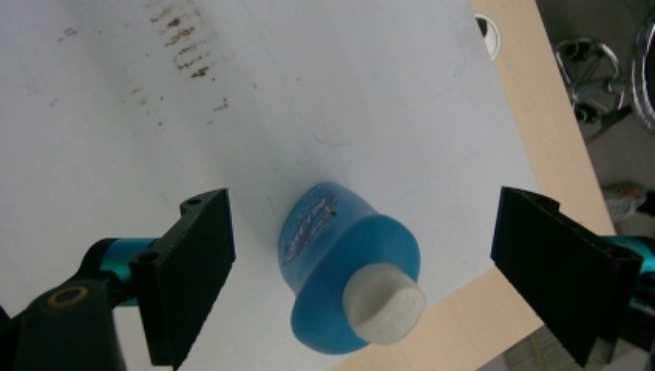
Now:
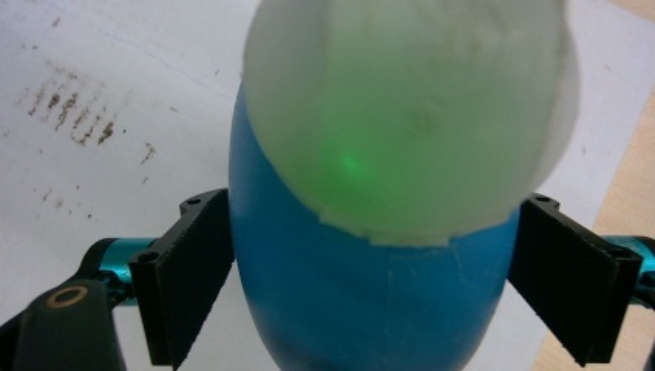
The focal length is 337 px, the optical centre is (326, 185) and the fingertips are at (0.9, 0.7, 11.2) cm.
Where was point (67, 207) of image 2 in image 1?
[147, 108]
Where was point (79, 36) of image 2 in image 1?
out of view
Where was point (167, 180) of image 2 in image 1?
[225, 132]
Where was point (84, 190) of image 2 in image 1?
[164, 103]
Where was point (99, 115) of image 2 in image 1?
[202, 56]
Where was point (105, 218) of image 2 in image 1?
[171, 131]
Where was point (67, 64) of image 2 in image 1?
[197, 1]
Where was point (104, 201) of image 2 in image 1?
[175, 120]
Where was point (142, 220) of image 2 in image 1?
[195, 148]
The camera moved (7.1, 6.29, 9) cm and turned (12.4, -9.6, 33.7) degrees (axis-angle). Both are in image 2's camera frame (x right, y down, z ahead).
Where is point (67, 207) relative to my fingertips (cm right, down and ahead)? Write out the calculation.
Same point in image 1: (147, 108)
Lens distortion: small
Corrected for the turn = (147, 108) rotated by (-12.4, 9.6, -33.7) degrees = (219, 270)
Shift in x = 219 - 67 = 152 px
Pixels from centre = 219 - 326 = -107 px
Depth = (focal length × move right - pixels from centre × move ahead) / shift = (337 × 7.1 - (-107) × 9) / 152 = (2392.7 - (-963)) / 152 = 3355.7 / 152 = 22.1 cm
Right of the camera ≈ -17.3 cm
Down from the camera ≈ 1.5 cm
Offset = (right, down, depth) - fingertips = (-17.3, 1.5, 22.1) - (0.9, 0.7, 11.2) = (-18.2, 0.8, 10.9) cm
Between the fingers? no
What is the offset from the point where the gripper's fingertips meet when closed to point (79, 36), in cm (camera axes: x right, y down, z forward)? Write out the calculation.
Same point in image 1: out of view, so can't triangulate
Estimated depth ≈ 24.0 cm
Right of the camera ≈ -17.8 cm
Down from the camera ≈ -10.7 cm
Offset = (right, down, depth) - fingertips = (-17.8, -10.7, 24.0) - (0.9, 0.7, 11.2) = (-18.7, -11.4, 12.8) cm
Between the fingers? no
